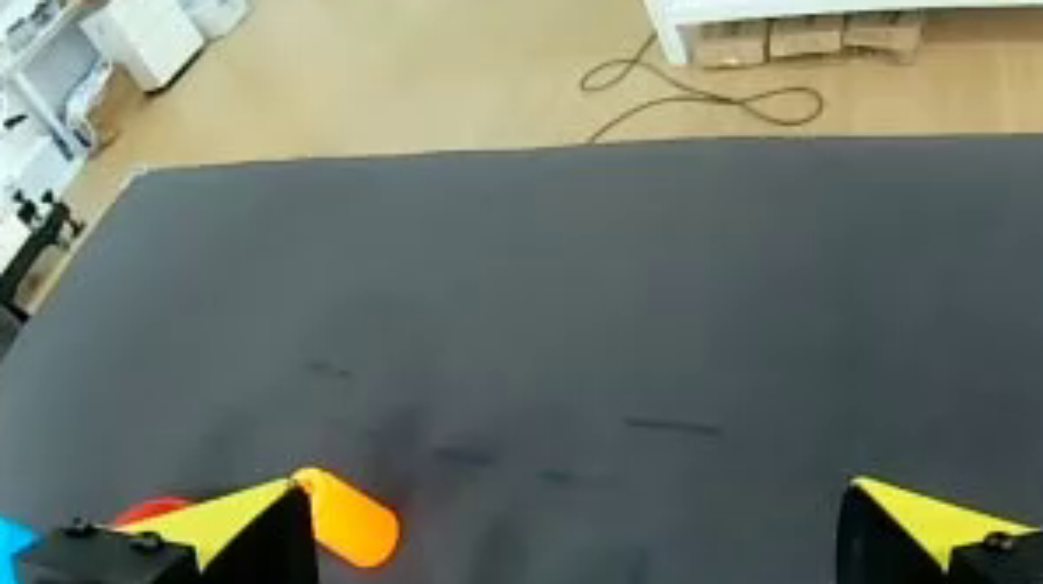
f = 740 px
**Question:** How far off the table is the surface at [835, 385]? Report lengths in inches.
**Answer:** ~0 inches

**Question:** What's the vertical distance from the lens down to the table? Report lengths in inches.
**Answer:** ~11 inches

